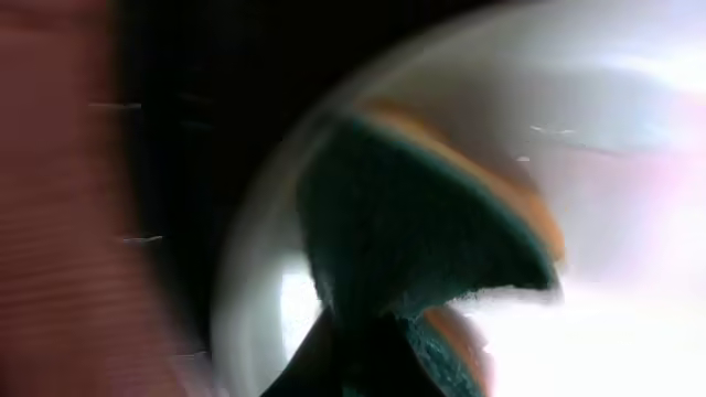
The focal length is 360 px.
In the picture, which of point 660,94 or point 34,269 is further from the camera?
point 34,269

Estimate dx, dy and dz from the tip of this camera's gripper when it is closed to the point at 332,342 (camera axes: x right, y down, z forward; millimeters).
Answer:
(-4, -5, -23)

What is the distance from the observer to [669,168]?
0.329 ft

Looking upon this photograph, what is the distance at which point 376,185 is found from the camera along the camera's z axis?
110mm

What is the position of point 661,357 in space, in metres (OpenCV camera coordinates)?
(0.099, 0.052, 0.115)

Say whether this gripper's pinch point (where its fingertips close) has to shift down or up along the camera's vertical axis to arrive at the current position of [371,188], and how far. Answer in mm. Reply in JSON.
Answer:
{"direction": "up", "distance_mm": 37}

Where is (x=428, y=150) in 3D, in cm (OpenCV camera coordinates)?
(2.2, -1.5, 11.0)

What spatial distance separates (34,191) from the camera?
0.122 m

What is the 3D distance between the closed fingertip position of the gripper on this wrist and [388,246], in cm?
2.7

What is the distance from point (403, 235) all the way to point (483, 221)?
0.087 feet

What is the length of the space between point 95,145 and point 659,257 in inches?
7.08

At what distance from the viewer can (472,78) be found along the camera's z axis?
4.22 inches

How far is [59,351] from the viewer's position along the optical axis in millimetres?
139

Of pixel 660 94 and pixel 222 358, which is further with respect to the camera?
pixel 222 358

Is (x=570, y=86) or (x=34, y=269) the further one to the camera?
(x=34, y=269)

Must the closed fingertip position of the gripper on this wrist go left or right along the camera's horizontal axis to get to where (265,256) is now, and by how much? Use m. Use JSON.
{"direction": "left", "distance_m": 0.030}

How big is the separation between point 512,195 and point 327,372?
81 mm

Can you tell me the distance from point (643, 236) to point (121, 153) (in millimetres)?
165

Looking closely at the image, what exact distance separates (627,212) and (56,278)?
194 millimetres

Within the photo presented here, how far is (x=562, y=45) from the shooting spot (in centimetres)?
10.1

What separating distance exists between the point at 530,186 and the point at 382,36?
0.065 meters

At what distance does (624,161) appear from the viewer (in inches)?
4.03

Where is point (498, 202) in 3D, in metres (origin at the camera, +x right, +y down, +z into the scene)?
(0.045, 0.001, 0.113)

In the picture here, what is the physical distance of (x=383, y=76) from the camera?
108 mm

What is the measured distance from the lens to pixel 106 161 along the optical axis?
11.7 cm
